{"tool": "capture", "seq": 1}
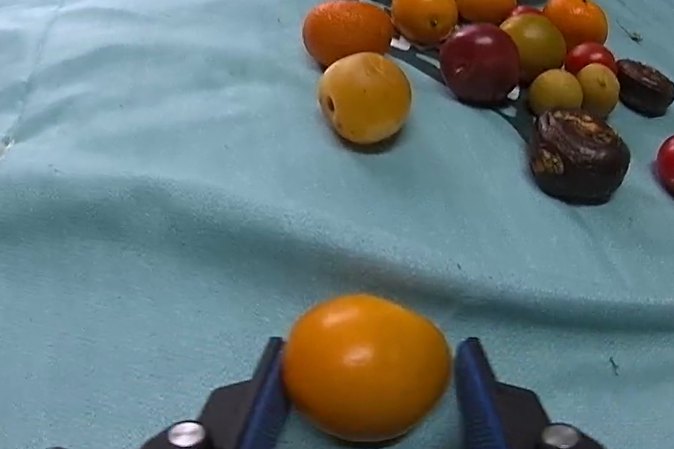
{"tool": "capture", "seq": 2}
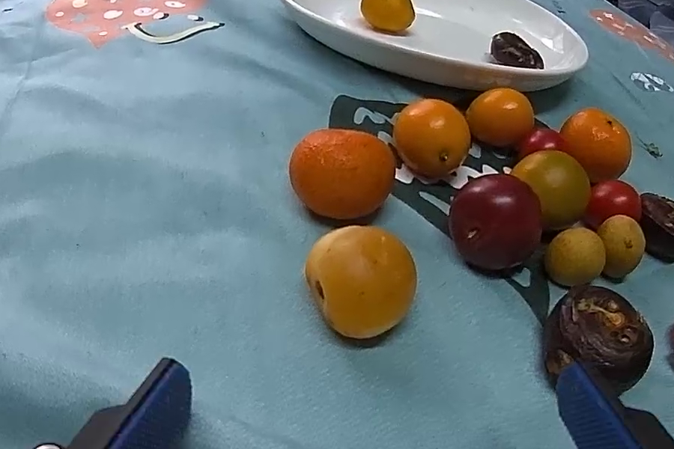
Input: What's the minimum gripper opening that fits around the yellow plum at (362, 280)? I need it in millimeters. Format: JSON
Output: {"answer_mm": 36}
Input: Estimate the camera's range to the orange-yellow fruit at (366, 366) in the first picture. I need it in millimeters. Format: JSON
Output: {"answer_mm": 95}
